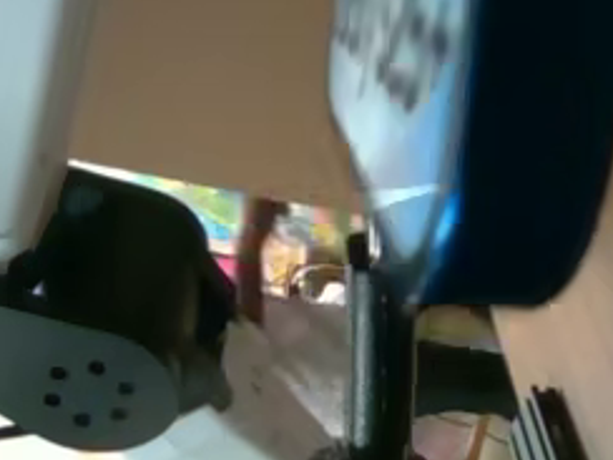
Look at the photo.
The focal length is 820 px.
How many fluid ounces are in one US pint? 16 US fluid ounces
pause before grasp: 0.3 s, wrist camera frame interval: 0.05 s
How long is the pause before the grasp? The pause before the grasp is 0.3 s.
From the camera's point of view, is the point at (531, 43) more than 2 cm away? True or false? true
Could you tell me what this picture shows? It is a blurry, tilted close-up of a dark blue object with a shiny pale side, next to a black and grey part with small holes, with a plain brown surface and a cluttered, colourful background behind them.
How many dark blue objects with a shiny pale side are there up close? There is one.
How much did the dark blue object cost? The photo can't tell me that.
